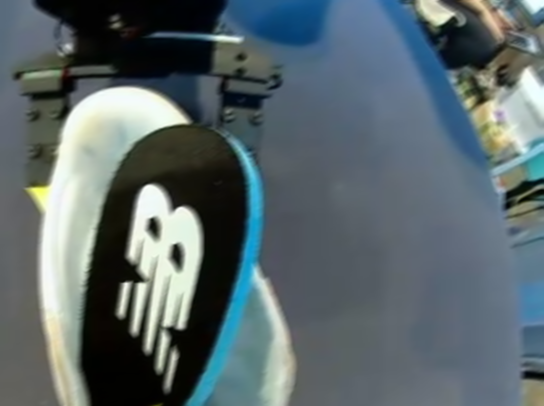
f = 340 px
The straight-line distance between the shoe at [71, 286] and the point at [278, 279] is 143 millimetres.
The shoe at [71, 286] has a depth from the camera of 103 millimetres.
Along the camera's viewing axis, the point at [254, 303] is 114 millimetres out.
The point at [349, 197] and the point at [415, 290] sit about 92 millimetres from each other.
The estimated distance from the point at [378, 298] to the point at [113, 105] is 217 millimetres.
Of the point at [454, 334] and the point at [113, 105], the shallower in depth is the point at [113, 105].
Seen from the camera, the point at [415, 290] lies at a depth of 258 millimetres.
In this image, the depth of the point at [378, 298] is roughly 243 millimetres.
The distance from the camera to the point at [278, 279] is 223 millimetres.
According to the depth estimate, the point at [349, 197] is 264 millimetres from the camera.
